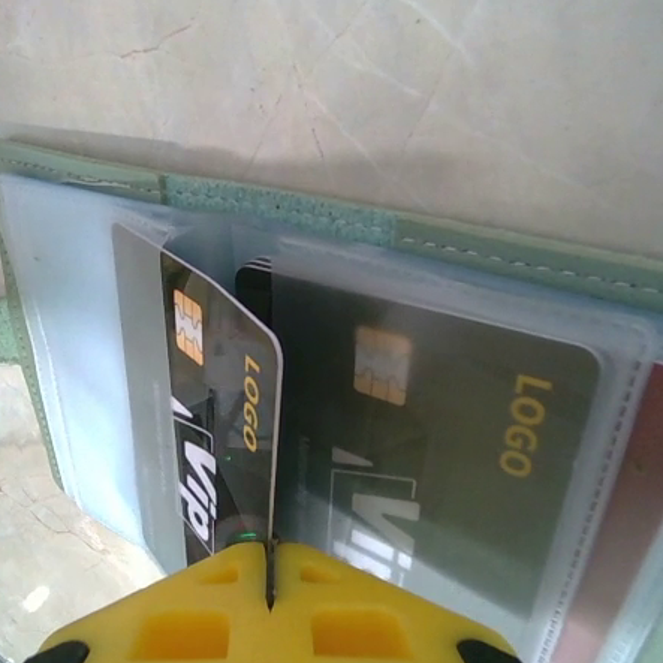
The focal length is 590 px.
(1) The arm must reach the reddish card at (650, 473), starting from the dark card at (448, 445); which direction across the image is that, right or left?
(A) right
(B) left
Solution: (A)
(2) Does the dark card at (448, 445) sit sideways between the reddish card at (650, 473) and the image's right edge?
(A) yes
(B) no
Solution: (B)
